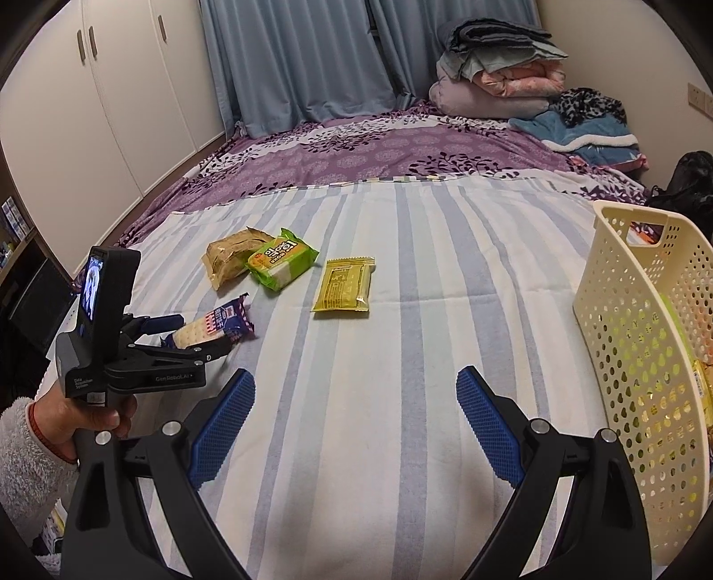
Prompt: Give me the difference in range between the purple flowered cover at (357,152) and the point at (435,225), the first being farther.
[A] 56.5 inches
[B] 32.6 inches
[C] 98.0 inches
[D] 18.8 inches
Response: [D] 18.8 inches

Prompt: Depth reading at the bed at (401,446)?
[A] 6.4 inches
[B] 3.5 inches
[C] 1.9 inches
[D] 1.1 inches
Response: [A] 6.4 inches

Prompt: Along the viewing direction, how far away is the point at (346,76)?
[A] 42.1 inches
[B] 84.8 inches
Response: [A] 42.1 inches

Prompt: The point at (400,109) is less than 80 inches from camera, true?
[A] No
[B] Yes
Response: [B] Yes

